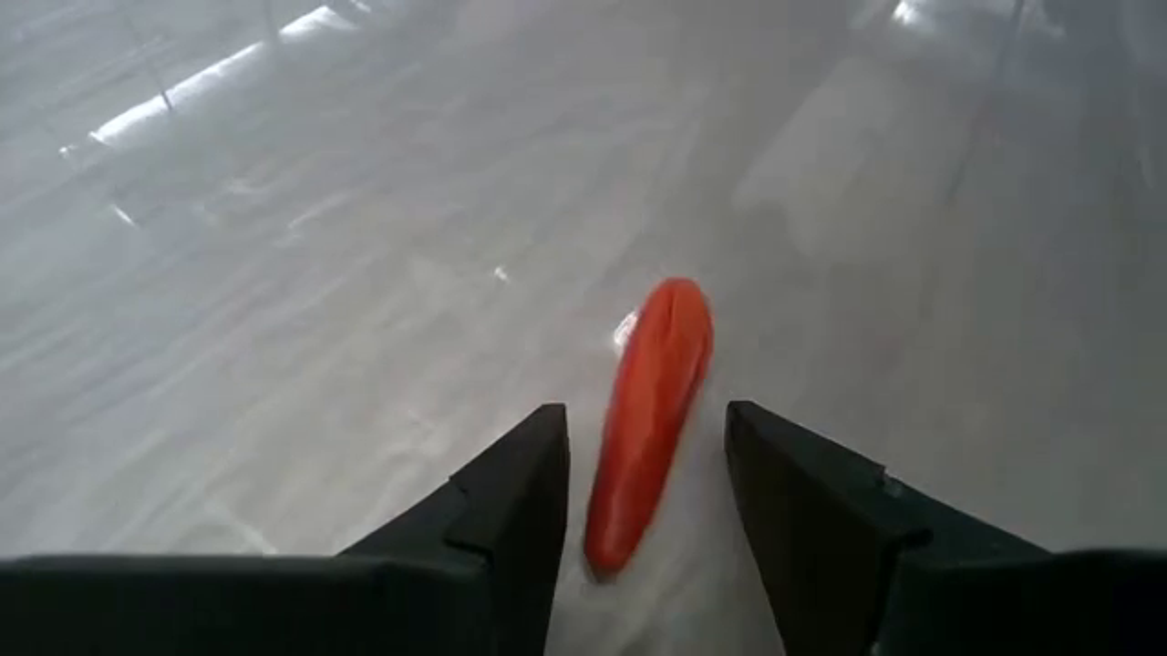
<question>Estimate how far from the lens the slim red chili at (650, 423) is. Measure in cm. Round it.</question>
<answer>11 cm</answer>
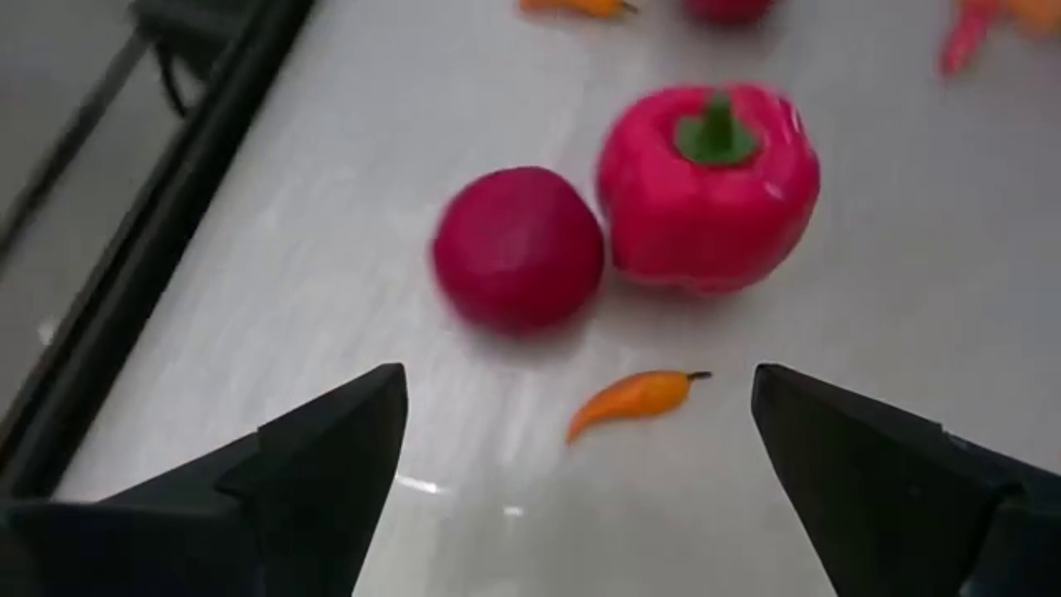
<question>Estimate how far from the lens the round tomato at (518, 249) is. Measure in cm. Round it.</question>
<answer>18 cm</answer>
